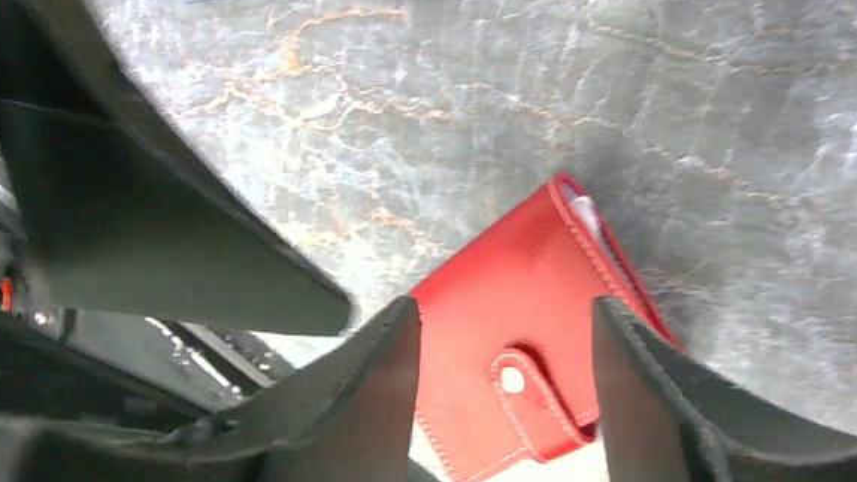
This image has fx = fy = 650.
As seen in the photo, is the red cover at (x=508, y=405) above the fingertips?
Nope.
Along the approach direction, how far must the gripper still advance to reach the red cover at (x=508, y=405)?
15 millimetres.
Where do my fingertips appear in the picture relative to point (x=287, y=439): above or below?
Above.
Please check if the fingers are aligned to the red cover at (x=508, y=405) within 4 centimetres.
Nope.
